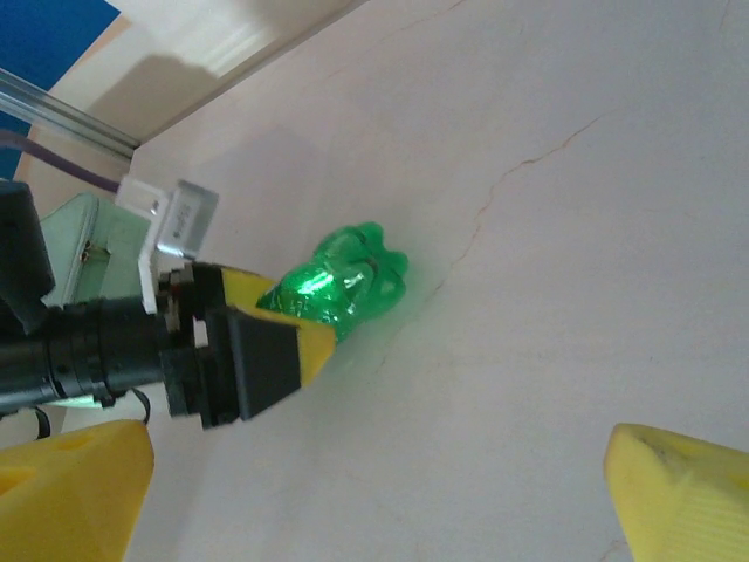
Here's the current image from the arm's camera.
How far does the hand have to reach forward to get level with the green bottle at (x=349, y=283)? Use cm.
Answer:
Looks like 18.3 cm.
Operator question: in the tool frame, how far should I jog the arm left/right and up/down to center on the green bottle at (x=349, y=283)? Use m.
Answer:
Shift 0.017 m left and 0.056 m down.
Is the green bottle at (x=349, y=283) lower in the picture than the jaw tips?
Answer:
No.
